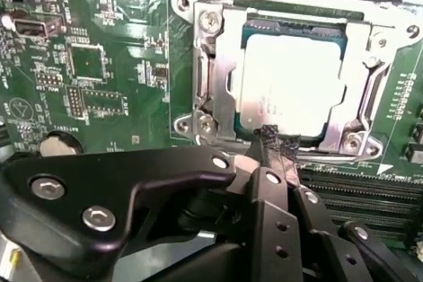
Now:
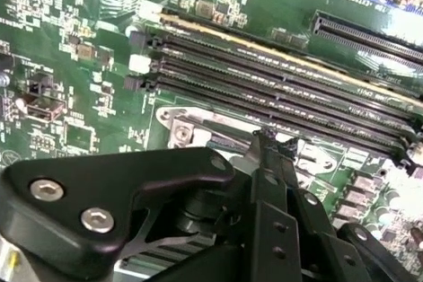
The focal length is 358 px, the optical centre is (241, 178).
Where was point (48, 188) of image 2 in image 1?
on the gripper
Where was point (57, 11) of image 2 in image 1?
out of view
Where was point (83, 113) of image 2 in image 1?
[86, 27]
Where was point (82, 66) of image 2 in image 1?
out of view
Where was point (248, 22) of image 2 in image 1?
out of view
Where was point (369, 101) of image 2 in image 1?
out of view
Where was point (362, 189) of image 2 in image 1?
out of view
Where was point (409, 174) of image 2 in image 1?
out of view
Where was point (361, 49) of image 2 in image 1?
out of view
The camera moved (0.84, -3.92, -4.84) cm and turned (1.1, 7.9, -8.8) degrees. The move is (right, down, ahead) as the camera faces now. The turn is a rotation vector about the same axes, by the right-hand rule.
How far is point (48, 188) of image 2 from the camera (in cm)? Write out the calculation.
Match in image 1: it moves with the camera, so can't triangulate
Depth ≈ 7.2 cm
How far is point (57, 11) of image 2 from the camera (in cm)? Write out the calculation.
Match in image 1: out of view, so can't triangulate
Depth ≈ 16.7 cm
